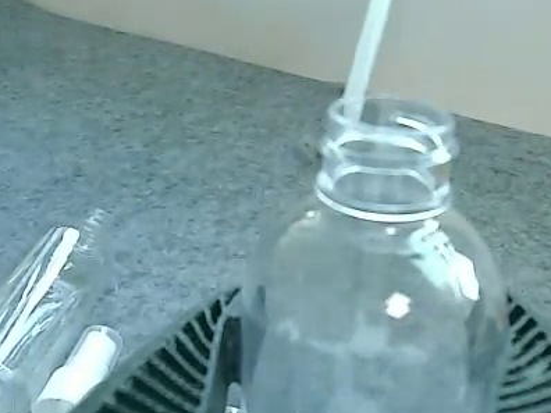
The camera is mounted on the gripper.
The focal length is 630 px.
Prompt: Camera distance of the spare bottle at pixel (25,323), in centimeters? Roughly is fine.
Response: ~27 cm

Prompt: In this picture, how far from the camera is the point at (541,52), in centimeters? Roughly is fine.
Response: ~41 cm

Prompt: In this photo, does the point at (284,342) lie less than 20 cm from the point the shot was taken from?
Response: yes

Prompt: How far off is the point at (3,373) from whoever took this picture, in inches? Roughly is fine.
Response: ~11 in

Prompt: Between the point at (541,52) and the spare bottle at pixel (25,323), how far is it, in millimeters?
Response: ~354 mm

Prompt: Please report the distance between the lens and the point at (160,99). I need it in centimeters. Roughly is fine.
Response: ~49 cm

